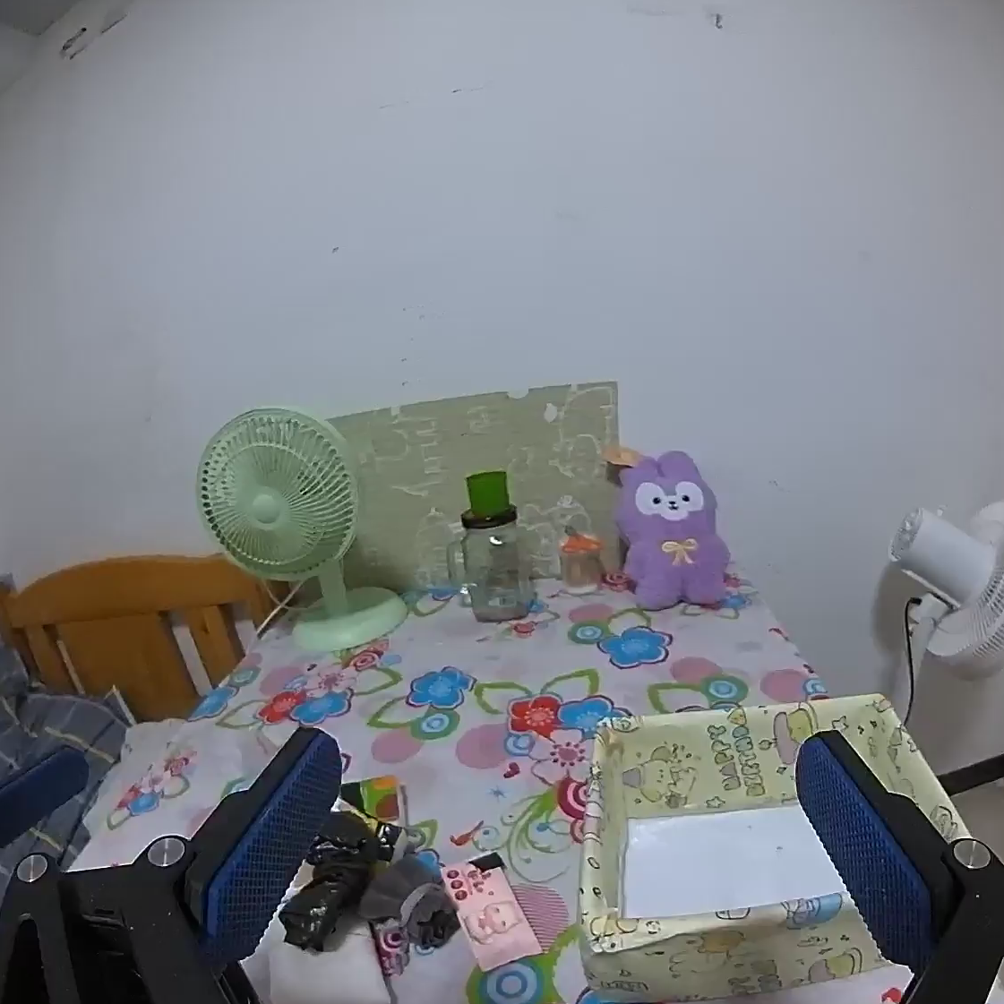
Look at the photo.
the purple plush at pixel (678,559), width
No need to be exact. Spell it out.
twelve centimetres
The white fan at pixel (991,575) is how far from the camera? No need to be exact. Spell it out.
sixty-two centimetres
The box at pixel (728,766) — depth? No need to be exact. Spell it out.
thirty-three centimetres
